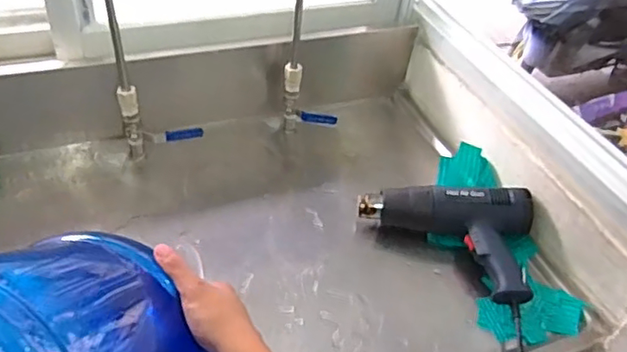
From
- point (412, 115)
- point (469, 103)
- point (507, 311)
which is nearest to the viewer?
point (507, 311)

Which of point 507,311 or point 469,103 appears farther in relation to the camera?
point 469,103

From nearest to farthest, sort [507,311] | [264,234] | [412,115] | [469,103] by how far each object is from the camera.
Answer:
[507,311], [264,234], [469,103], [412,115]

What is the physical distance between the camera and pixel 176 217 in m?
0.84

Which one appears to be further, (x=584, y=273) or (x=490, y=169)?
(x=490, y=169)

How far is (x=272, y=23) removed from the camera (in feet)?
3.04

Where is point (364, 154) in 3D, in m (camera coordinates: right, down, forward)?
(0.102, -0.045, 1.162)

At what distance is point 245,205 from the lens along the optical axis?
2.881 feet

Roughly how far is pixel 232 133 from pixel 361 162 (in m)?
0.29

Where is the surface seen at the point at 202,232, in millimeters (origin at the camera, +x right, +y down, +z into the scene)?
(-159, 81, 822)

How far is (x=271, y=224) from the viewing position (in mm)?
851

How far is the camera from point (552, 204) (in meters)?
0.81

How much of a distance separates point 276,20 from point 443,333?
54.0cm

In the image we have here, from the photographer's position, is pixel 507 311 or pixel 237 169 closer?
pixel 507 311

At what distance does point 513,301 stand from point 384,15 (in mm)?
564

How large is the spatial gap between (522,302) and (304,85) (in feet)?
1.84

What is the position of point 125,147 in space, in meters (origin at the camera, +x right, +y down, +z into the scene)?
(-0.305, -0.046, 0.932)

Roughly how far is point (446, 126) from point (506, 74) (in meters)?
0.15

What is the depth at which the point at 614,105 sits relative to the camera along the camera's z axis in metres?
1.92

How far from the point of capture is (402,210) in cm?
83.7

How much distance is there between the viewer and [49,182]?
86.5 cm

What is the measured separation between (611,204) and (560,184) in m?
0.08

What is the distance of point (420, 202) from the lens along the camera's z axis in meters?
0.83
